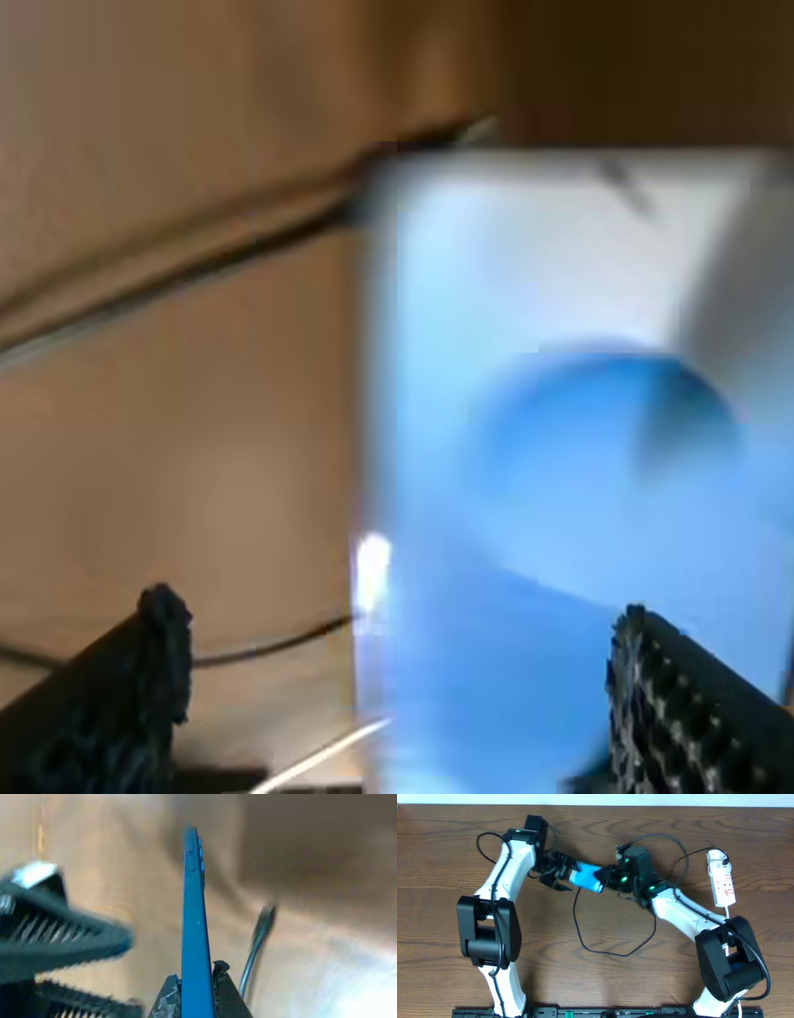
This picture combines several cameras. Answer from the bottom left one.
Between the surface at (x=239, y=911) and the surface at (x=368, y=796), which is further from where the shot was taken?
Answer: the surface at (x=239, y=911)
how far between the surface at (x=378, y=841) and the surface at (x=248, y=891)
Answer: 0.090 meters
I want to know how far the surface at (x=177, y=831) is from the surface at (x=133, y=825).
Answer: 0.091 meters
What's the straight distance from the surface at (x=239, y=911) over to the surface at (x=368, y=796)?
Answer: 0.112 meters
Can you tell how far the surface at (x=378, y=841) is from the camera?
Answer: 0.152 meters
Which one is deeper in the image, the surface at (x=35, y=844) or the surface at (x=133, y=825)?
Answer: the surface at (x=35, y=844)
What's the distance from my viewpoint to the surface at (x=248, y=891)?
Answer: 0.219 meters
